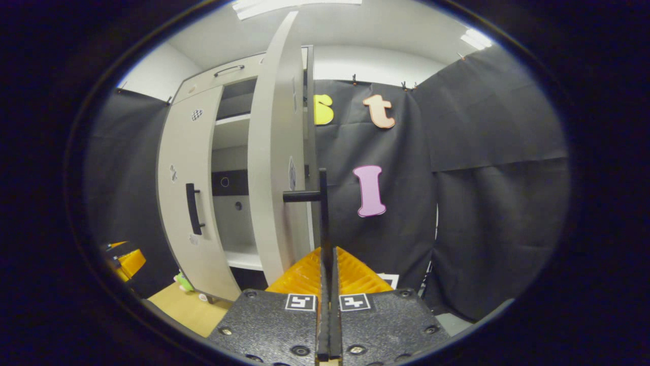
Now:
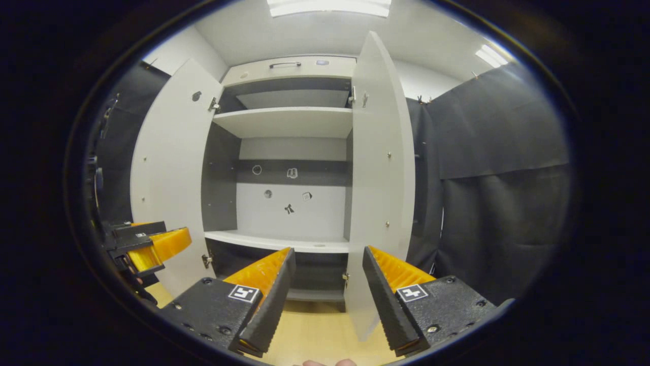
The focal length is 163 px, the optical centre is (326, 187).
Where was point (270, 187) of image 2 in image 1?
[239, 198]
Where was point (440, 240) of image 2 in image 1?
[435, 237]
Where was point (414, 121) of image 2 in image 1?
[397, 109]
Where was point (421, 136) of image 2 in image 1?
[407, 125]
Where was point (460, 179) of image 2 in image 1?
[454, 171]
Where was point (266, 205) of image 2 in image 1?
[238, 217]
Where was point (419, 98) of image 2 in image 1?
[403, 85]
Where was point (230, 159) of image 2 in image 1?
hidden
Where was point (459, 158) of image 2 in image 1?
[452, 147]
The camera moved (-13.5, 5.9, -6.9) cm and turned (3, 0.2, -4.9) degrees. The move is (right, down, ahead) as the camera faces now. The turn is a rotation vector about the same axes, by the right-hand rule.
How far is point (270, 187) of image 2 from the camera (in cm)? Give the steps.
Same point in image 1: (239, 198)
Lens distortion: too large to triangulate
Depth by eye ~ 69.2 cm
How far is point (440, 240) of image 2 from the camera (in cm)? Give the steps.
Same point in image 1: (435, 237)
Lens distortion: too large to triangulate
Depth by eye ~ 94.5 cm
